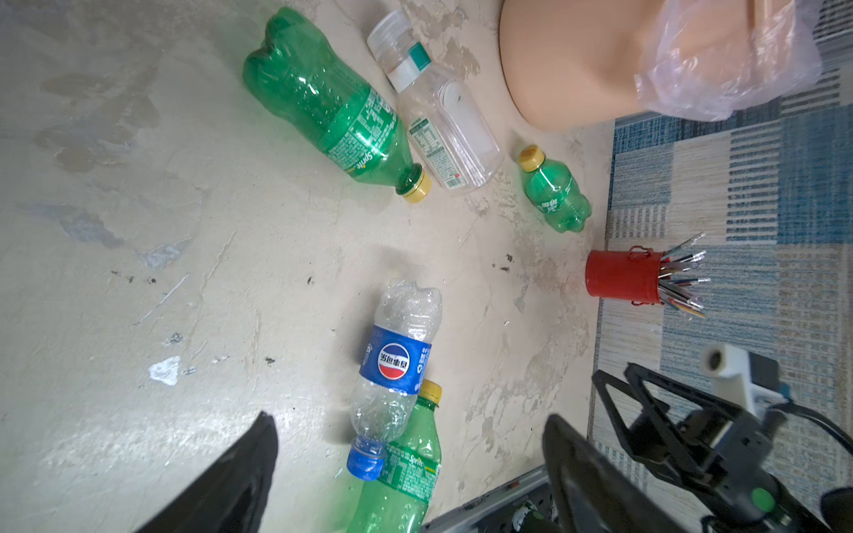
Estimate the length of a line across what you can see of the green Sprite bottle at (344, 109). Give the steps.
Actual size ≈ 5.7 cm
Edge pixels: (312, 143), (369, 85)
Apparent size = √((369 − 312)² + (143 − 85)²) = 81 px
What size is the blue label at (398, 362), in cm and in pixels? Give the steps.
Actual size ≈ 5.2 cm
Edge pixels: (365, 351), (423, 371)
Apparent size = √((423 − 365)² + (371 − 351)²) = 61 px
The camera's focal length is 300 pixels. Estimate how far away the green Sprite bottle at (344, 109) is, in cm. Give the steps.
Distance from the camera = focal length × actual size ÷ apparent size = 300 × 5.7 ÷ 81 = 21.1 cm
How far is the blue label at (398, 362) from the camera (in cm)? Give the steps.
Distance from the camera = focal length × actual size ÷ apparent size = 300 × 5.2 ÷ 61 = 25.6 cm
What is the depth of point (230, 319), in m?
0.216
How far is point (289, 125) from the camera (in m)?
0.239
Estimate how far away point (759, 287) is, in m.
0.515
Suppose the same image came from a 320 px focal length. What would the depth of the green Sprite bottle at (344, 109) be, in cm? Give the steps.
Distance from the camera = focal length × actual size ÷ apparent size = 320 × 5.7 ÷ 81 = 22.5 cm
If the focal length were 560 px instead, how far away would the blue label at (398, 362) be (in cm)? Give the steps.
Distance from the camera = focal length × actual size ÷ apparent size = 560 × 5.2 ÷ 61 = 47.7 cm
